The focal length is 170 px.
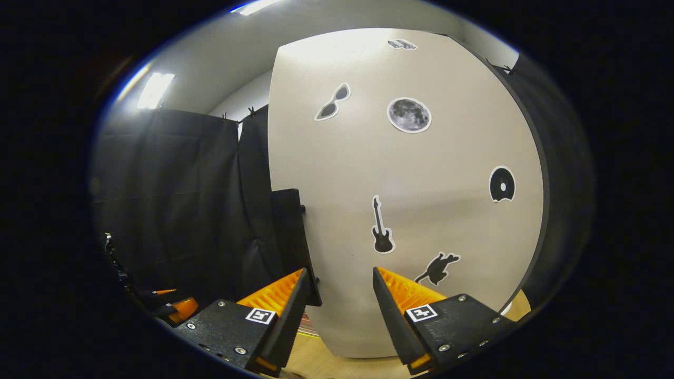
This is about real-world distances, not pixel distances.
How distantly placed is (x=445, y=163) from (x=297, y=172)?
16.7cm

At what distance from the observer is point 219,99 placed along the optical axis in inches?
45.84

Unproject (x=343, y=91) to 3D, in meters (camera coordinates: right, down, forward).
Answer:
(0.007, -0.150, 0.181)

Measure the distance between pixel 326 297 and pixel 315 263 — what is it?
0.060 m

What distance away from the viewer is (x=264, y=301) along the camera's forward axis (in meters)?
0.085

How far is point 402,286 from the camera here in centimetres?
10.4

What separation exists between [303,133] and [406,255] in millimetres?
199

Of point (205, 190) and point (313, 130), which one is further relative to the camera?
point (205, 190)

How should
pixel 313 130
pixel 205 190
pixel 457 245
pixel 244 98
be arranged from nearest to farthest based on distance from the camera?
pixel 457 245
pixel 313 130
pixel 205 190
pixel 244 98

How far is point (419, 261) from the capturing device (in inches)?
5.90

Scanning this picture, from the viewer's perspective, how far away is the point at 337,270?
6.96 inches

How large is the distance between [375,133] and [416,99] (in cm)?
7.5

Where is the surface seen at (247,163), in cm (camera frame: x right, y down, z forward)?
(-49.1, -18.2, 80.0)

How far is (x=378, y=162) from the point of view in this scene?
0.168 m

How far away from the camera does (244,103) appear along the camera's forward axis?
122.4cm

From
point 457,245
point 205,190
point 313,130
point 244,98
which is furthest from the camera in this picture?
point 244,98

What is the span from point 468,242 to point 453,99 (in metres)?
0.191

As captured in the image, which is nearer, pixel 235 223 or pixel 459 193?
pixel 459 193

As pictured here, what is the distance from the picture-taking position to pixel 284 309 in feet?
0.260

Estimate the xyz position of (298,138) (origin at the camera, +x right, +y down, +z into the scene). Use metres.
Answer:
(-0.050, -0.079, 0.197)

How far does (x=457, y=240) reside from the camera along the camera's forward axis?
0.454 feet

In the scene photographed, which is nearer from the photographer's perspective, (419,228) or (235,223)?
(419,228)

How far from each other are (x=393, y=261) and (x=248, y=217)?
0.828 m
